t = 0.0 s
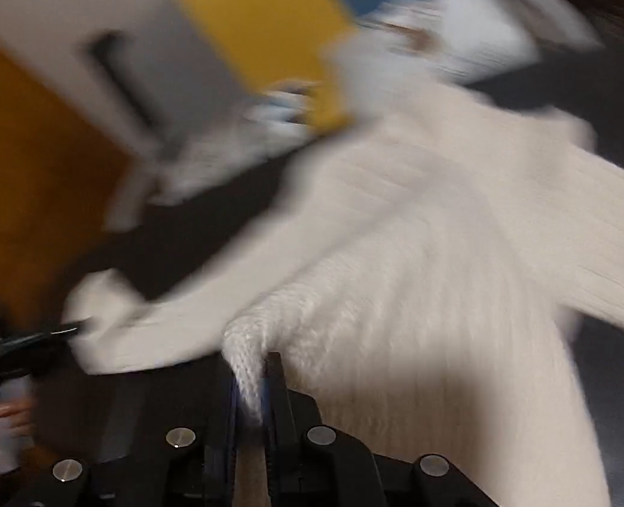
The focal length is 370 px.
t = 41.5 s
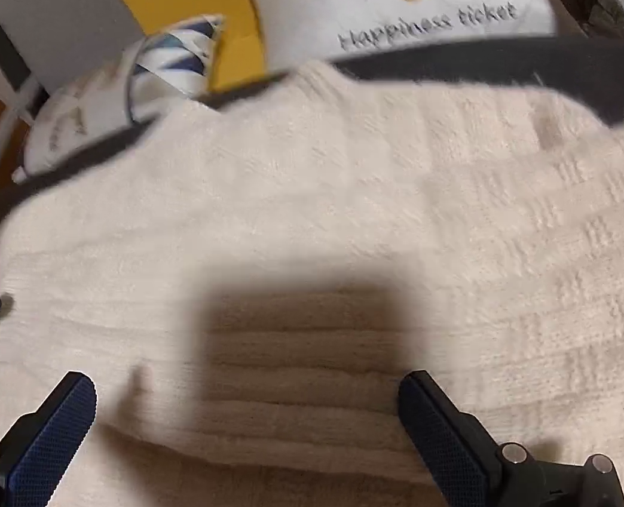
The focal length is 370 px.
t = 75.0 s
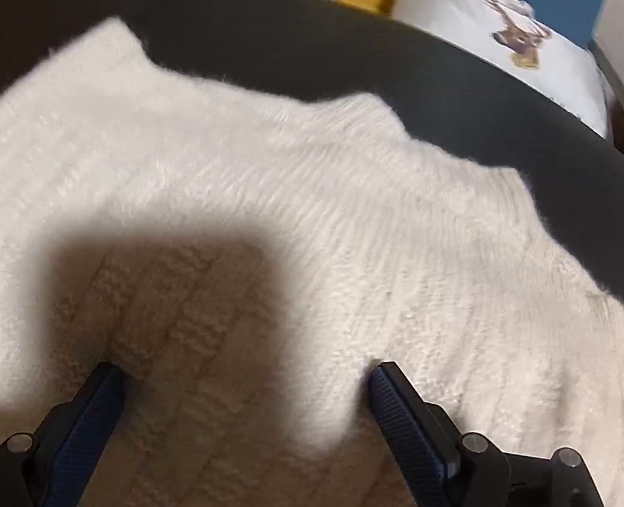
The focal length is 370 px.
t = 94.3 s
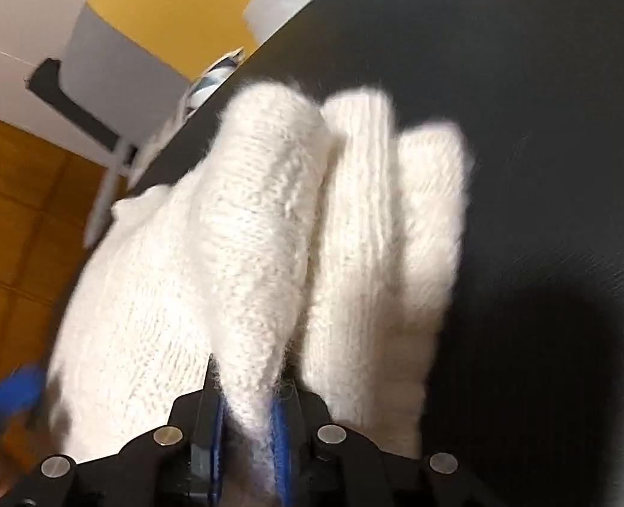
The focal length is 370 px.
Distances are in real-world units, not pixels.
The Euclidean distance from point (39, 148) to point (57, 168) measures 16.3 cm.
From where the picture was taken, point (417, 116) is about 19.6 cm away.
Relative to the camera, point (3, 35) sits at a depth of 95.8 cm.
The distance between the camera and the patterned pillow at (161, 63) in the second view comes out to 55.8 cm.
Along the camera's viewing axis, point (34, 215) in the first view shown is 119.1 cm out.
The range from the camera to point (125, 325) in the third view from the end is 15.4 cm.
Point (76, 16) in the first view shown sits 100.7 cm from the camera.
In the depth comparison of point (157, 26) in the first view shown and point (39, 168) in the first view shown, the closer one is point (157, 26) in the first view shown.
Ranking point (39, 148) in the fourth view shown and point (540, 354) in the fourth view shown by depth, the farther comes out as point (39, 148) in the fourth view shown.
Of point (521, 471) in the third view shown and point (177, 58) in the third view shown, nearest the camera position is point (521, 471) in the third view shown.
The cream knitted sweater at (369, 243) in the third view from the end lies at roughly 14.4 cm from the camera.
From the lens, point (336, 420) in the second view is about 11.7 cm away.
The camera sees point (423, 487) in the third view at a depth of 7.1 cm.
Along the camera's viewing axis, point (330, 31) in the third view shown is 28.7 cm out.
